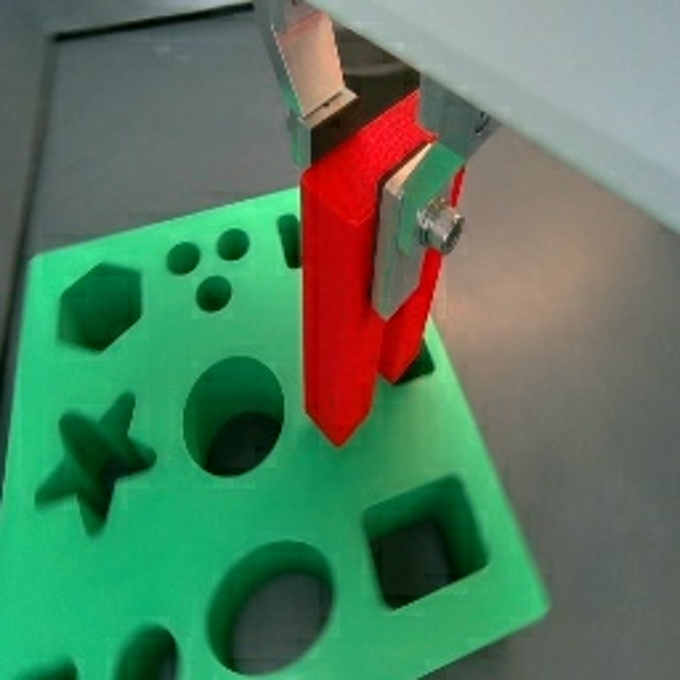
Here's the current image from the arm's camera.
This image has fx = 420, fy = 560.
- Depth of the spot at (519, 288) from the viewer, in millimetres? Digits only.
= 320
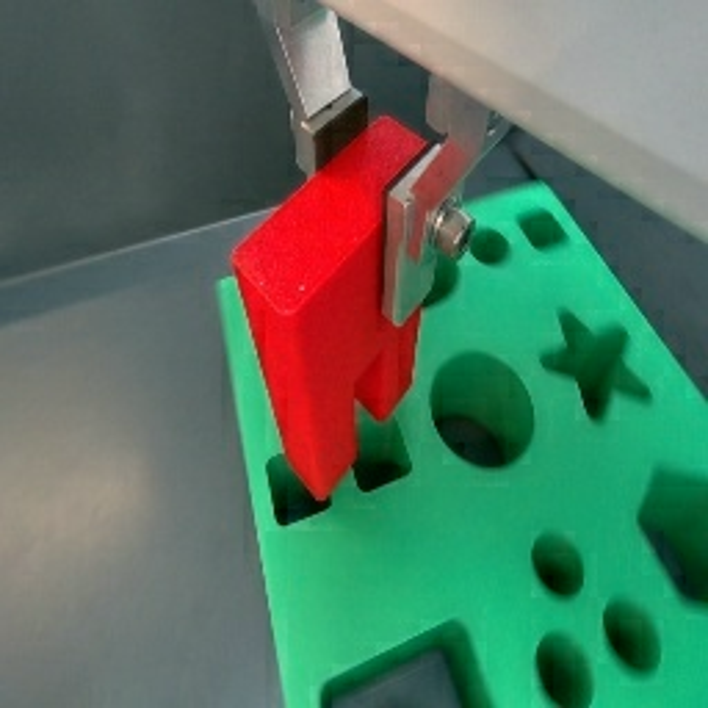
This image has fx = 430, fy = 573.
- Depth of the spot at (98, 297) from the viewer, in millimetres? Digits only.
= 320
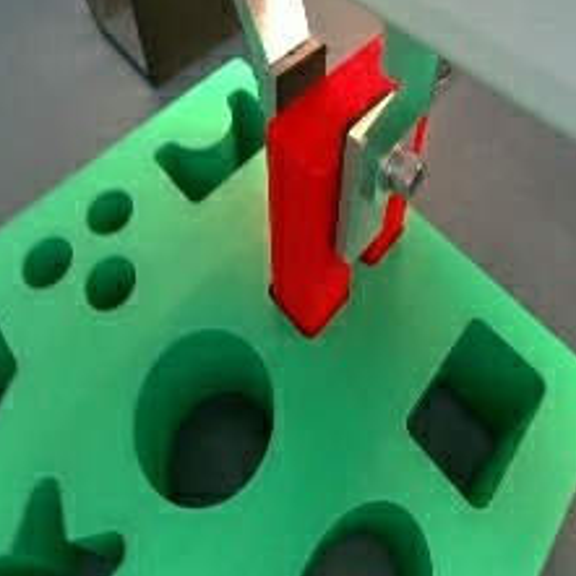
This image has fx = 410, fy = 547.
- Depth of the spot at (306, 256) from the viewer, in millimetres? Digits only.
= 140
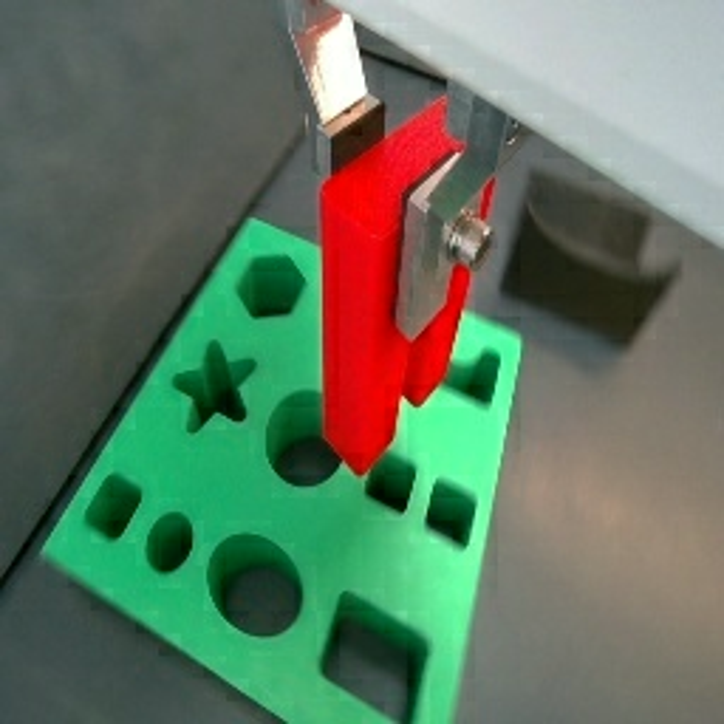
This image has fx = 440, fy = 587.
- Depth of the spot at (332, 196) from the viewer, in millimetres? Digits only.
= 126
